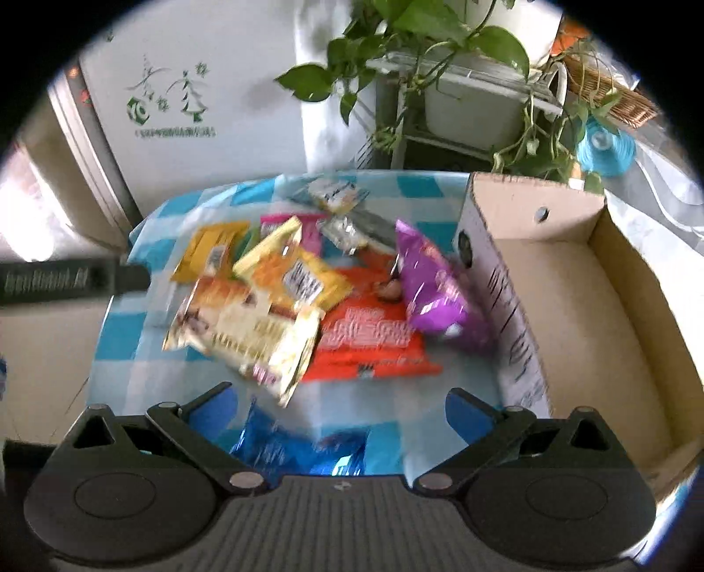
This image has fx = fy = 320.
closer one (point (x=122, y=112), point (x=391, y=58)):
Point (x=391, y=58)
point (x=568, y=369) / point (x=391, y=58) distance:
381mm
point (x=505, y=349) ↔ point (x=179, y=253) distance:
336mm
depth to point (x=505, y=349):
216mm
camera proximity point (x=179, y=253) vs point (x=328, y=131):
Point (x=179, y=253)
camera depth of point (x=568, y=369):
231mm
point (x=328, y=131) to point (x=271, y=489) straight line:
462mm
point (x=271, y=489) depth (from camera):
53mm
